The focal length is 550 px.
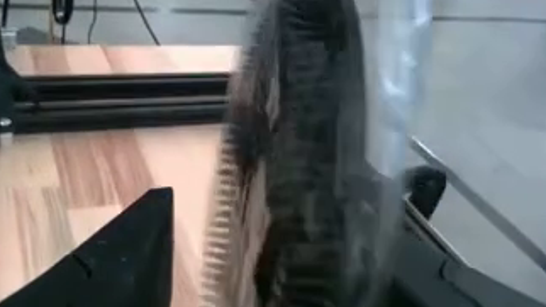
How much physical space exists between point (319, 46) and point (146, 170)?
1.381 feet

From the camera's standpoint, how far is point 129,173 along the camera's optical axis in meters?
0.48

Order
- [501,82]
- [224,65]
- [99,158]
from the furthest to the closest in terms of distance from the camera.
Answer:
1. [501,82]
2. [224,65]
3. [99,158]

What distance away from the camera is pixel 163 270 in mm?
89

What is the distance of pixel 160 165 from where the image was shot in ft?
1.64

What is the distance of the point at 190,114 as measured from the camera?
1.849 ft

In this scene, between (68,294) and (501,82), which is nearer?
(68,294)

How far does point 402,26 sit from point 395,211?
0.97 inches

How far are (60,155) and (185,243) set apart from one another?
146mm

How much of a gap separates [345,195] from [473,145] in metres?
2.77

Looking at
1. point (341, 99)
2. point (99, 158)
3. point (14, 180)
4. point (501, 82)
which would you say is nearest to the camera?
point (341, 99)

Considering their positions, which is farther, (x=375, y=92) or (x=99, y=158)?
(x=99, y=158)

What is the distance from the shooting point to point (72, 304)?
0.06 meters

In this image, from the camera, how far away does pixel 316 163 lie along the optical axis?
0.09 metres

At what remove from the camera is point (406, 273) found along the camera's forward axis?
75mm

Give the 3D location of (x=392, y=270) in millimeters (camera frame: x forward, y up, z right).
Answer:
(77, -15, 15)

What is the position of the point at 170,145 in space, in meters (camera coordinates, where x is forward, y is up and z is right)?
(0.530, 0.008, -0.101)

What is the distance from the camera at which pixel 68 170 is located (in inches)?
18.12

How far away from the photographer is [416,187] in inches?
21.11

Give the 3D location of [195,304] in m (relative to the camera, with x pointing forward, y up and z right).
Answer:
(0.386, -0.104, -0.055)

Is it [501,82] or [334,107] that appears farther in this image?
[501,82]

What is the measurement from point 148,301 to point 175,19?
3.21 meters

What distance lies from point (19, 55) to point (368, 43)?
0.60m
